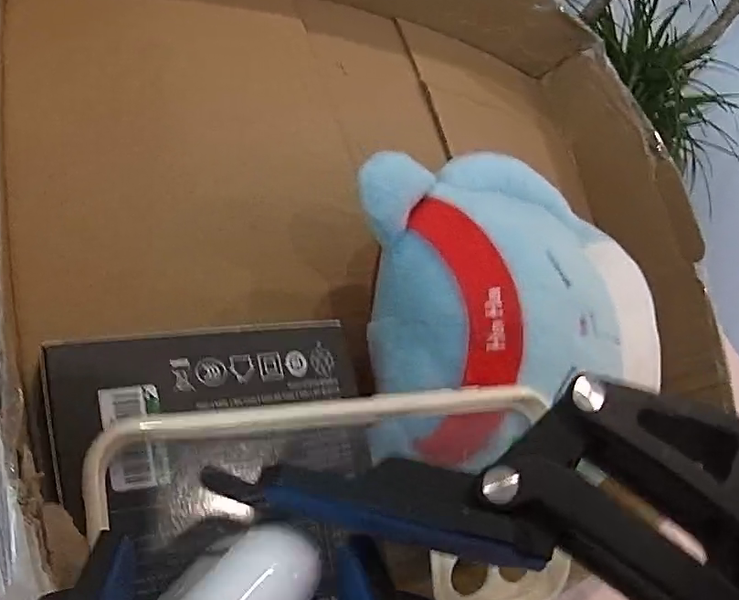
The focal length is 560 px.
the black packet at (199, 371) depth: 14.1 cm
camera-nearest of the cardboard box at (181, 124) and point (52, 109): Point (52, 109)
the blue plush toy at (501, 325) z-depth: 17.3 cm
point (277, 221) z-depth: 22.0 cm
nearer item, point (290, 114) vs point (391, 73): Point (290, 114)
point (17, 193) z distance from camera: 16.1 cm
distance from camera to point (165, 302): 17.9 cm
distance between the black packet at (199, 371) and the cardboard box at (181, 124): 12.0 cm
